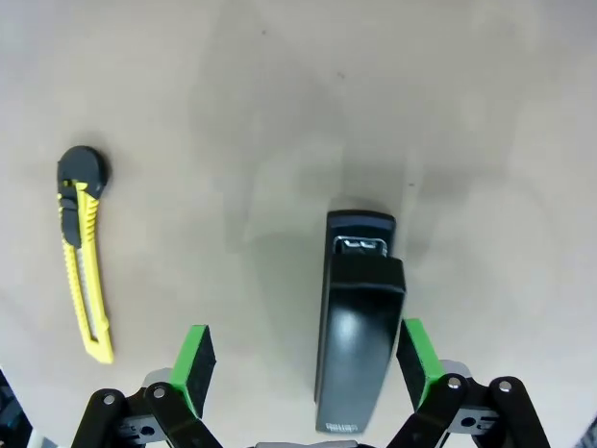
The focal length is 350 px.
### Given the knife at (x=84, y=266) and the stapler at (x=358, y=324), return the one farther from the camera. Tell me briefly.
The knife is farther.

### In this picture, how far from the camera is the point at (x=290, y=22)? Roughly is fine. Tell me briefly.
6 inches or so.

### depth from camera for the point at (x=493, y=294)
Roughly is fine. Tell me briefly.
About 7 inches from the camera.

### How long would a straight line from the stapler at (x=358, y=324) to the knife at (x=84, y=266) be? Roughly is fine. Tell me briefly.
Looks like 7 inches.

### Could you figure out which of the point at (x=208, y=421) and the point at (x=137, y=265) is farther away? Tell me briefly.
The point at (x=208, y=421).

